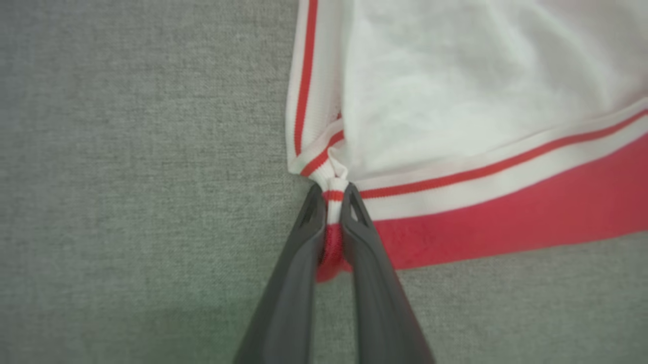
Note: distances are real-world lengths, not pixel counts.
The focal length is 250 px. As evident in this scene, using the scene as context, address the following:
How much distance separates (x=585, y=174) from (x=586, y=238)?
2.8 cm

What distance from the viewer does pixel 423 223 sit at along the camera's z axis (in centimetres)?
9.6

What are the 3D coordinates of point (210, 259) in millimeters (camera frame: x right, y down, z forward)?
(-42, 32, 92)

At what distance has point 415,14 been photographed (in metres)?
0.095

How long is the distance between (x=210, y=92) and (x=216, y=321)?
8.7cm

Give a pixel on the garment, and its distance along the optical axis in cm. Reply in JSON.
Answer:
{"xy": [480, 126], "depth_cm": 9.8}

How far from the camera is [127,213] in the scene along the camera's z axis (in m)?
0.090

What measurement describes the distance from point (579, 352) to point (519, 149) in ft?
0.323

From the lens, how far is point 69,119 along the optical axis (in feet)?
0.292

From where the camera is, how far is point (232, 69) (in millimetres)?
91

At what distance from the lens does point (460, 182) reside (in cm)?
9.6

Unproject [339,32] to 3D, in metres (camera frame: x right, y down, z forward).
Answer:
(0.006, -0.054, 0.094)

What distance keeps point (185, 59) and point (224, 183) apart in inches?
1.90

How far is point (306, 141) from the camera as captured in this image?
9.4 centimetres

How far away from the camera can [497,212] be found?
0.320ft
